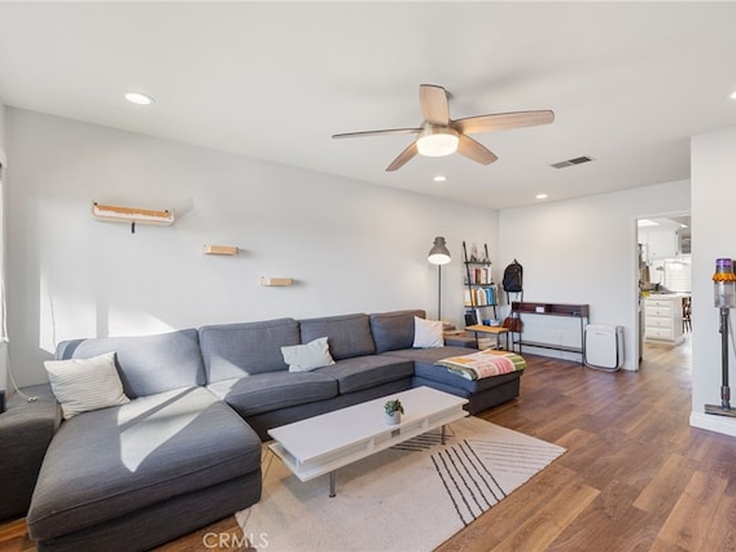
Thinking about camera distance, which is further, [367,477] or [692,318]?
[692,318]

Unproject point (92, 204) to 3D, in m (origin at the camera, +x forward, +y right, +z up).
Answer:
(2.97, -2.21, 0.58)

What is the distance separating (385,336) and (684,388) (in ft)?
12.0

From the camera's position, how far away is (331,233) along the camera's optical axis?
441cm

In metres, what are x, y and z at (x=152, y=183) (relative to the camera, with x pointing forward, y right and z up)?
(3.27, -1.92, 0.83)

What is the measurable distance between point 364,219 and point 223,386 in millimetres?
2669

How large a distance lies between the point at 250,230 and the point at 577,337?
5.09 m

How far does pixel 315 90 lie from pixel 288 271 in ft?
6.85

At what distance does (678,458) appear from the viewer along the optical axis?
2.61 meters

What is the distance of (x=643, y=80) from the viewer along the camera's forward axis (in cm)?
225

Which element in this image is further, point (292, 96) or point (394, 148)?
point (394, 148)

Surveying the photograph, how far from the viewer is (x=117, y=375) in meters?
2.67

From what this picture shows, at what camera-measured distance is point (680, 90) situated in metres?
2.36

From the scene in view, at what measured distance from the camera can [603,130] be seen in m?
3.00

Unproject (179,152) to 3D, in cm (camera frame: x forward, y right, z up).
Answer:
(340, -175, 115)

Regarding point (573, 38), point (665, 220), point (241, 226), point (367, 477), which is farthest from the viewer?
point (665, 220)

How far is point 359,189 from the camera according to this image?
4.69 m

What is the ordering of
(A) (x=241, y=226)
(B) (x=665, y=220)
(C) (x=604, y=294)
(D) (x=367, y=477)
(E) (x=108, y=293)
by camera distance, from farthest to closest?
1. (B) (x=665, y=220)
2. (C) (x=604, y=294)
3. (A) (x=241, y=226)
4. (E) (x=108, y=293)
5. (D) (x=367, y=477)

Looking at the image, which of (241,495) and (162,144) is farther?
(162,144)

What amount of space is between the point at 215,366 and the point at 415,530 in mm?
2113

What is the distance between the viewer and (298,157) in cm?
380

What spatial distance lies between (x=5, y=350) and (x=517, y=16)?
3.77 metres

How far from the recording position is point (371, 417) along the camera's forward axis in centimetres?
257
